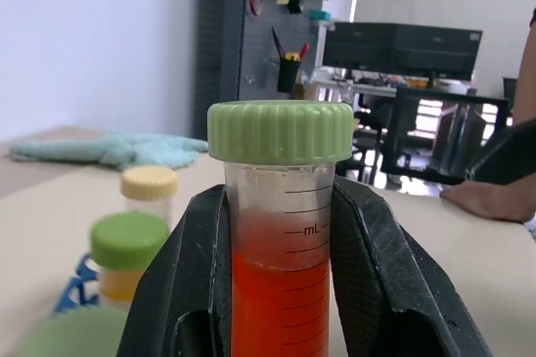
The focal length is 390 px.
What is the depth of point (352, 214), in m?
0.077
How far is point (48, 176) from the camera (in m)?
0.530
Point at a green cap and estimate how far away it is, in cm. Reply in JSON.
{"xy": [287, 133], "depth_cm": 7.5}
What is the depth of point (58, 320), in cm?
11.3
